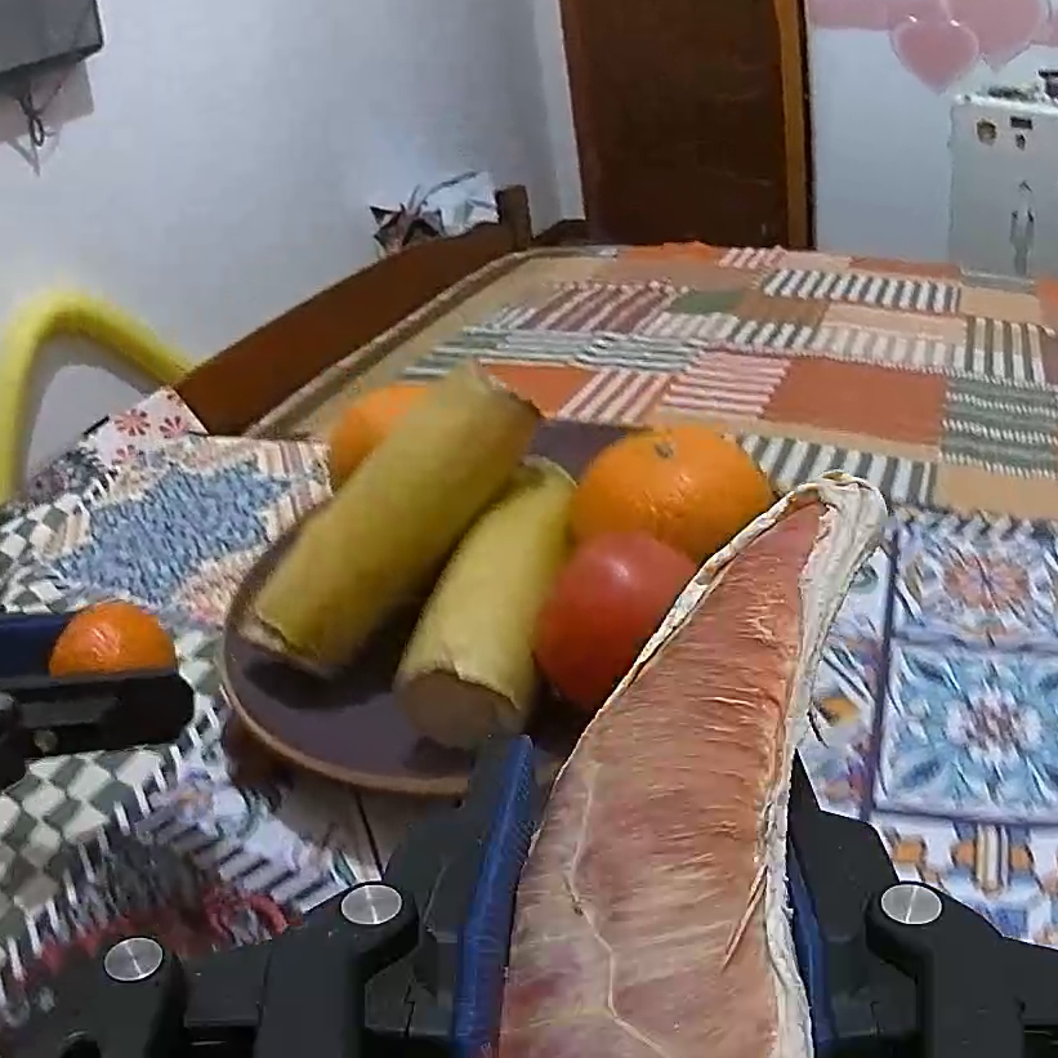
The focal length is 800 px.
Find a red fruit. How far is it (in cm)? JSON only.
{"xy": [621, 583], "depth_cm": 18.7}
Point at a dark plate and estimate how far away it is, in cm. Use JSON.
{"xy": [342, 728], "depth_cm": 21.5}
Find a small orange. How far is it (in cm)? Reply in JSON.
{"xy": [112, 634], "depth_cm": 15.9}
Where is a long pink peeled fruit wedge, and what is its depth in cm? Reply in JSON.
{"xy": [656, 1018], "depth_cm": 7.1}
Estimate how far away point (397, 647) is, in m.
0.251
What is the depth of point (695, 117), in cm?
245.5
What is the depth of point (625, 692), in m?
0.109
